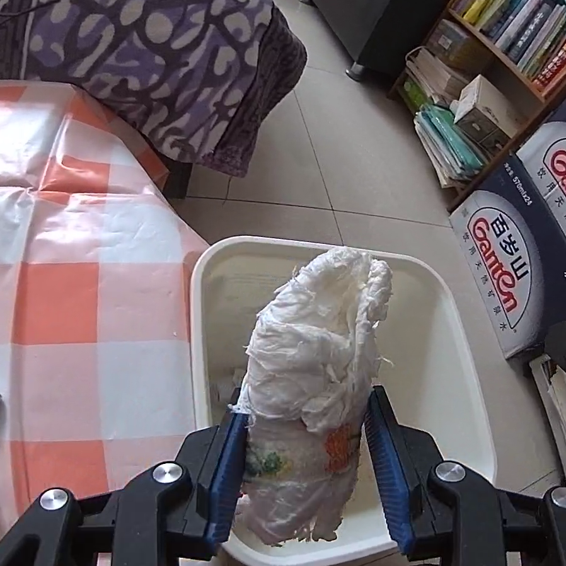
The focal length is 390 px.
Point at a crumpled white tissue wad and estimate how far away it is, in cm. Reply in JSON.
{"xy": [316, 353], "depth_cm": 9.5}
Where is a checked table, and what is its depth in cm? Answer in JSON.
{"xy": [0, 265], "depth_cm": 19.0}
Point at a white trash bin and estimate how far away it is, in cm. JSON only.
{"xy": [467, 423], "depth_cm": 29.1}
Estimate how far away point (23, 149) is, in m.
0.233
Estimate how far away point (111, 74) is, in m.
0.323
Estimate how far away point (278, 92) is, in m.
0.469
